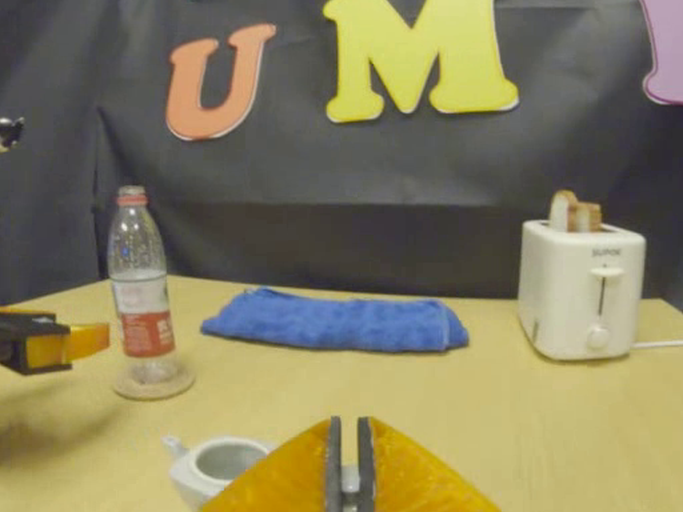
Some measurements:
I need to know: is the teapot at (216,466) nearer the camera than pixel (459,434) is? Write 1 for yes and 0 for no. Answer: 1
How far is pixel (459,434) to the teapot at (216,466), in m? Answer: 0.205
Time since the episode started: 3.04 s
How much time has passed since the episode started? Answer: 3.04 s
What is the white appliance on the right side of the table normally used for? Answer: It is a toaster, used for browning slices of bread.
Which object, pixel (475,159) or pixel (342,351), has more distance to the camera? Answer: pixel (475,159)
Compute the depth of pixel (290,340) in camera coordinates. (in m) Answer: 0.532
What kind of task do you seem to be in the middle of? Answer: Handling objects on a tabletop
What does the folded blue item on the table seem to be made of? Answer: Soft fabric, like towelling
